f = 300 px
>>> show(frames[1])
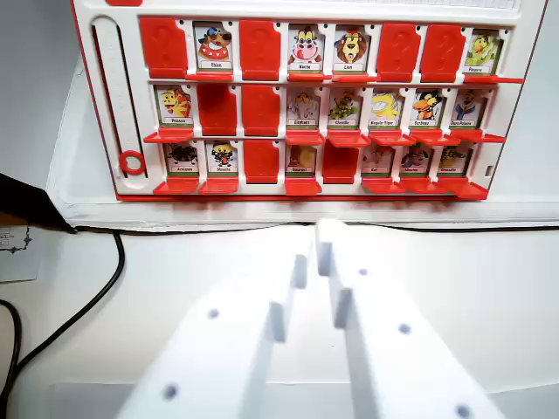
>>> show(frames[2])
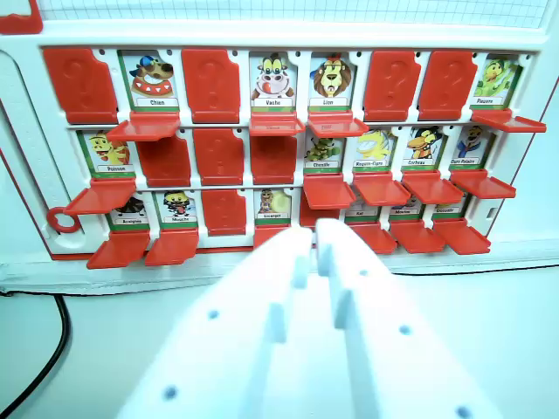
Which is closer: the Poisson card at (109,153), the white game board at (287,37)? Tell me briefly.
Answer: The white game board sits closer.
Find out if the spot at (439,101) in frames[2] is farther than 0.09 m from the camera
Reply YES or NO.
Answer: YES
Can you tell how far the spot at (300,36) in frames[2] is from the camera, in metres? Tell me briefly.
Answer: Close to 0.148 m.
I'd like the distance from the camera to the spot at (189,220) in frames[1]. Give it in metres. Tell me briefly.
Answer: Somewhere near 0.256 m.
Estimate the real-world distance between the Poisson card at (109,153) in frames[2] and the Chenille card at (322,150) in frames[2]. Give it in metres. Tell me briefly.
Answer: Straight line: 0.128 m.
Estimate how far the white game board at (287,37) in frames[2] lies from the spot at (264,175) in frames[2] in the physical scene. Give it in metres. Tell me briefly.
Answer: About 0.078 m apart.
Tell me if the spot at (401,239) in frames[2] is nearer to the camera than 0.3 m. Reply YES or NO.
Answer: YES
